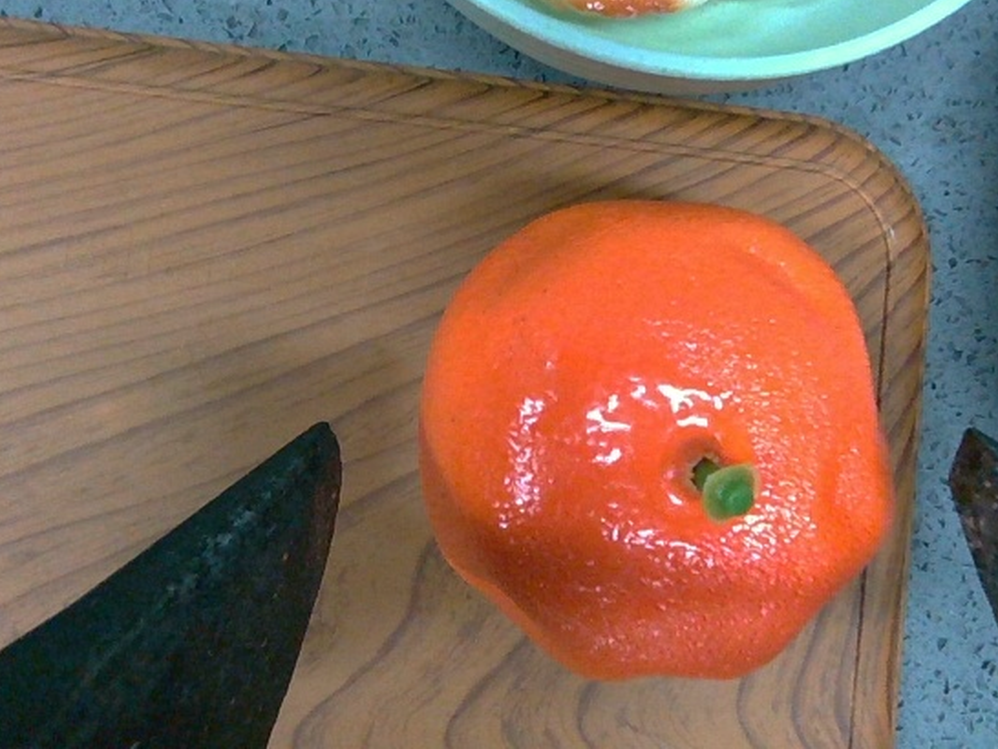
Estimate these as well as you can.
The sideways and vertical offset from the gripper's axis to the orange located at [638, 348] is 2mm to the left and 18mm up.
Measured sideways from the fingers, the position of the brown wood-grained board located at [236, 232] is 76mm to the left.
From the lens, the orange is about 92mm away.
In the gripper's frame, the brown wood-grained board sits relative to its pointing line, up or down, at 10mm up.
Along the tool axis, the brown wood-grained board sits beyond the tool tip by 54mm.
